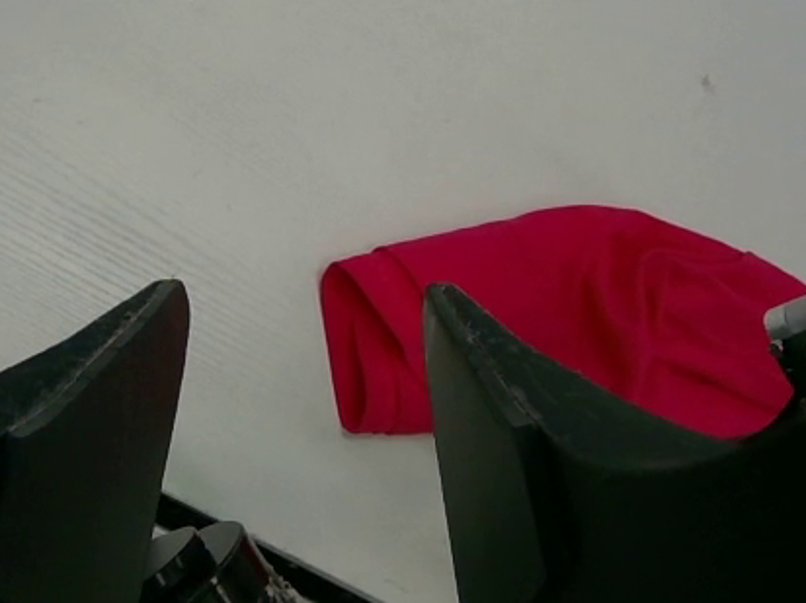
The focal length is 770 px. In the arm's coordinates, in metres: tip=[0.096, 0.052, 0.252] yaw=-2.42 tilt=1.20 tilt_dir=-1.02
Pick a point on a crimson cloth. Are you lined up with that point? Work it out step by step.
Crimson cloth: at (639, 303)
Going straight down, the gripper lands at: (123, 377)
Error right in the image ≈ 0.308 m
Error up in the image ≈ 0.052 m
Image right, in the arm's axes = (cos(yaw), sin(yaw)) = (cos(-2.42), sin(-2.42)) = (-0.751, -0.661)
Image up, in the arm's axes = (-sin(yaw), cos(yaw)) = (0.661, -0.751)
Move = error right × image right + error up × image up = 0.308 × (-0.751, -0.661) + 0.052 × (0.661, -0.751) = (-0.197, -0.243) m
Target = tip + move = (0.096, 0.052) + (-0.197, -0.243) = (-0.101, -0.191) m
Distance to move = √((-0.197)² + (-0.243)²) = 0.313 m
Lined up (within 0.02 m)? 0.313 ≥ 0.02, so no
